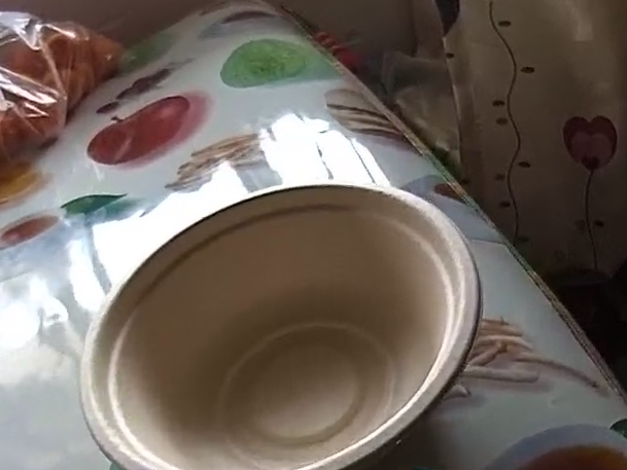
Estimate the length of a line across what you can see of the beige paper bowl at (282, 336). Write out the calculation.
Physical span ≈ 12.6 cm
Opposite edges: (102, 446), (460, 235)
Span in the image = sqrt((460 - 102)^2 + (446 - 235)^2) = 416 px
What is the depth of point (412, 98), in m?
0.644
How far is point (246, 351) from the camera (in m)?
0.248
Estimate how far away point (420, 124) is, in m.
0.603
